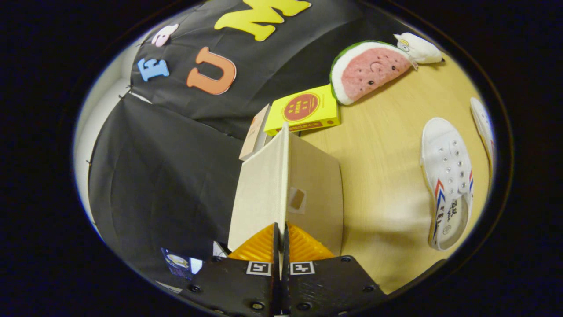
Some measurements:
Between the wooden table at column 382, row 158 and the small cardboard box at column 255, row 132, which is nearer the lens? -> The wooden table
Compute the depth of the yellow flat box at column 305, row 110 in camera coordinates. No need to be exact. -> 42 centimeters
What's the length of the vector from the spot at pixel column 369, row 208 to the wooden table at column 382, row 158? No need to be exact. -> 12 centimeters
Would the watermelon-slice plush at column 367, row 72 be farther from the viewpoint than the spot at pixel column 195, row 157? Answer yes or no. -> No
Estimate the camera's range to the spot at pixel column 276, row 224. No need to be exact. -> 14 centimeters
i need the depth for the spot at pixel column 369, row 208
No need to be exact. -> 22 centimeters
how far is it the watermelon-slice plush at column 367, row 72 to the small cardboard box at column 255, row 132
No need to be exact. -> 49 centimeters
